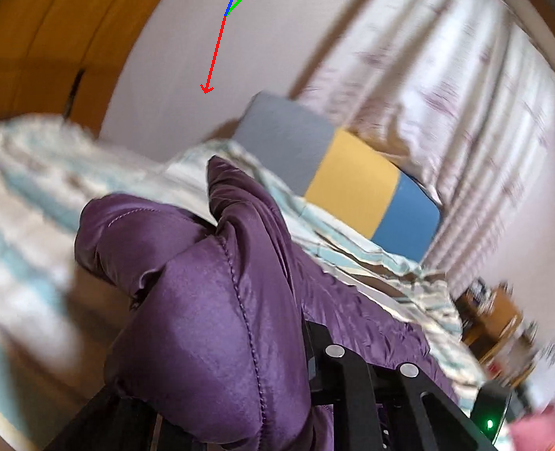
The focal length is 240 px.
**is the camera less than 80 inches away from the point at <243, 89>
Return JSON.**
{"result": true}

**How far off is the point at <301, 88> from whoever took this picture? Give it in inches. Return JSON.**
{"result_in": 44.6}

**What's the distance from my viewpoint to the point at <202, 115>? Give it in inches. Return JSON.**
{"result_in": 47.2}

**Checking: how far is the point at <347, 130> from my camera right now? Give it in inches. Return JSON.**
{"result_in": 44.6}

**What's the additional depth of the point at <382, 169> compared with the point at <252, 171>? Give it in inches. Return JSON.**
{"result_in": 6.1}

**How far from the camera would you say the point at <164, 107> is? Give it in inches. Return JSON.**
{"result_in": 46.5}

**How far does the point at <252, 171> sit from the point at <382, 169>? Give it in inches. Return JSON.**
{"result_in": 23.8}

